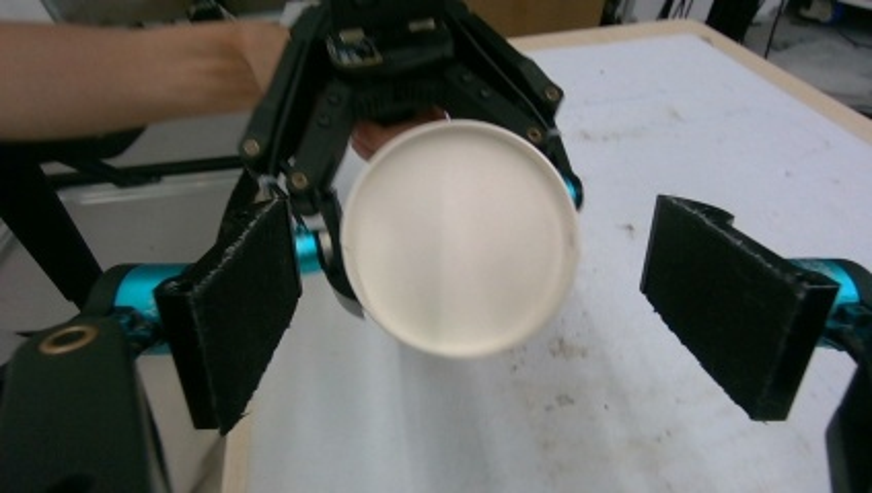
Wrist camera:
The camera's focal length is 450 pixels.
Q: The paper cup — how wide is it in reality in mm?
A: 55 millimeters
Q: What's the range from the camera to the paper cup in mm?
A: 104 millimeters
